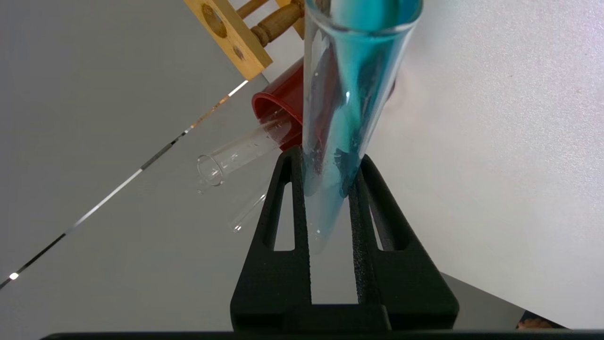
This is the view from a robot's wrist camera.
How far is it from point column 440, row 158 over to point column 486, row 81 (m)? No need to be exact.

0.10 m.

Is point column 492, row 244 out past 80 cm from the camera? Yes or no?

No.

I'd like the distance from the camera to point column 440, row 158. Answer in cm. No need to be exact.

27 cm.

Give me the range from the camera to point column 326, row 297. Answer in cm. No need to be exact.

50 cm.

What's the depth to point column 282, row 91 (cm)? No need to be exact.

21 cm.

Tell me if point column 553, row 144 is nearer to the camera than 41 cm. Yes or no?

Yes.

